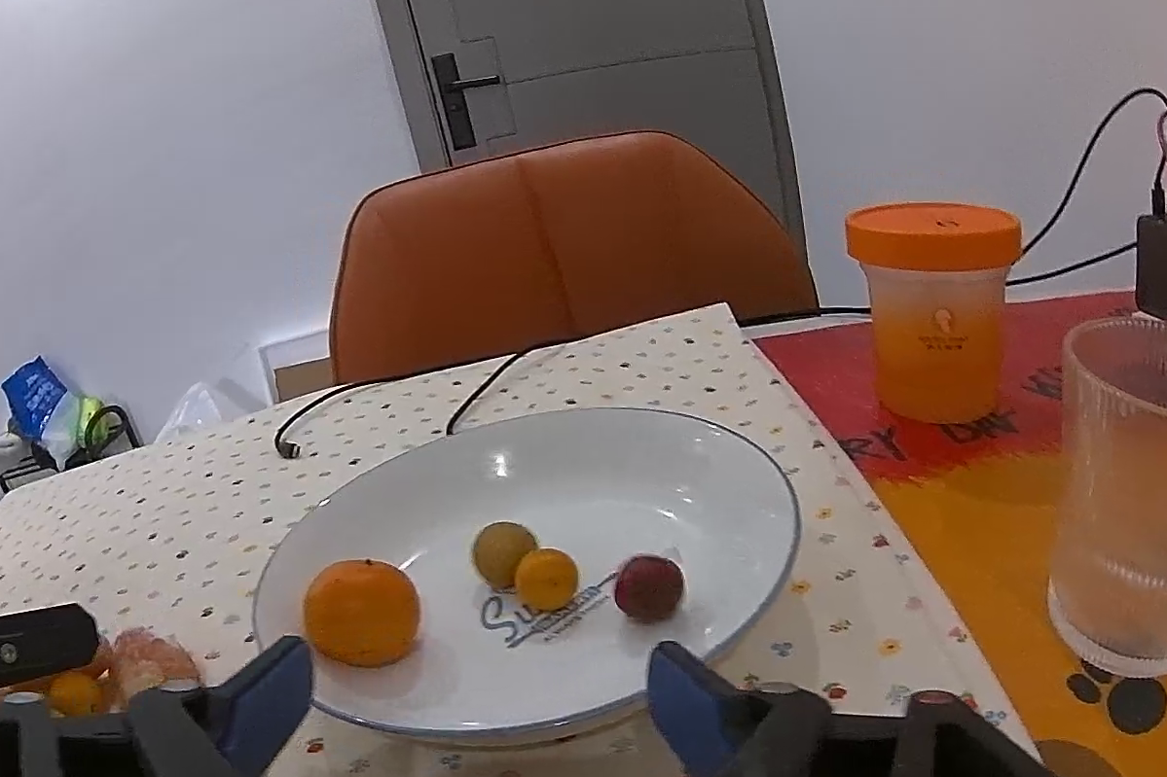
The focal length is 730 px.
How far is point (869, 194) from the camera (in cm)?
117.6
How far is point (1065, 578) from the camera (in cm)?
18.2
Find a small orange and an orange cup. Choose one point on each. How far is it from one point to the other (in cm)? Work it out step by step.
Small orange: at (360, 605), depth ~ 25.0 cm
Orange cup: at (933, 263), depth ~ 28.5 cm
Gap in the image plane ~ 29.7 cm
Depth gap = 28.5 - 25.0 = 3.5 cm
Straight-line distance = sqrt(gap in the image plane**2 + depth gap**2) = sqrt(29.7**2 + 3.5**2) = 29.9 cm
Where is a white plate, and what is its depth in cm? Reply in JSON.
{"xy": [603, 486], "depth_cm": 32.4}
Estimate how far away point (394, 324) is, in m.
0.63
